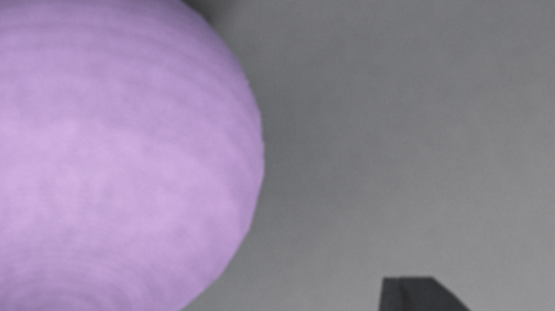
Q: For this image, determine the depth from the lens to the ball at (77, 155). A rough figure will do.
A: That's 11 cm.
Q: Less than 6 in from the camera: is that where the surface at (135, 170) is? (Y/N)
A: Y
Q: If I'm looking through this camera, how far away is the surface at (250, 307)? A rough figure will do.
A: Roughly 23 cm from the viewpoint.
